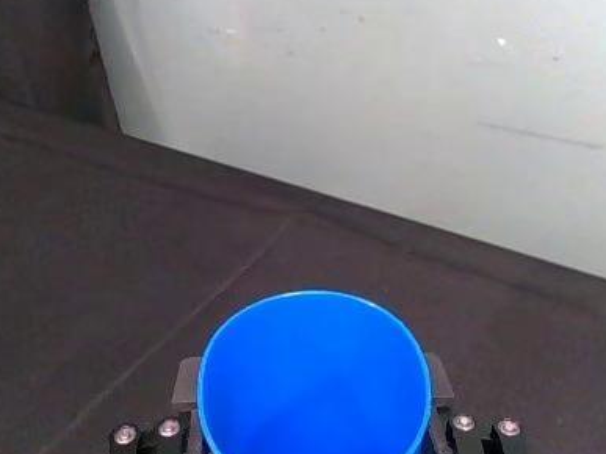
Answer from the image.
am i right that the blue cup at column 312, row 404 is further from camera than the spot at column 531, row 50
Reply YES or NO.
NO
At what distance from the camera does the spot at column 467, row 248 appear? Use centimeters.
41.3 centimeters
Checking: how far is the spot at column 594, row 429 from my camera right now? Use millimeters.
294 millimeters
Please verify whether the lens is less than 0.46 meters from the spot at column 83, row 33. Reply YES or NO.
NO
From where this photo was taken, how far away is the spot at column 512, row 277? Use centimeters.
38.6 centimeters
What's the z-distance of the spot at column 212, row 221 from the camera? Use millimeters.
459 millimeters
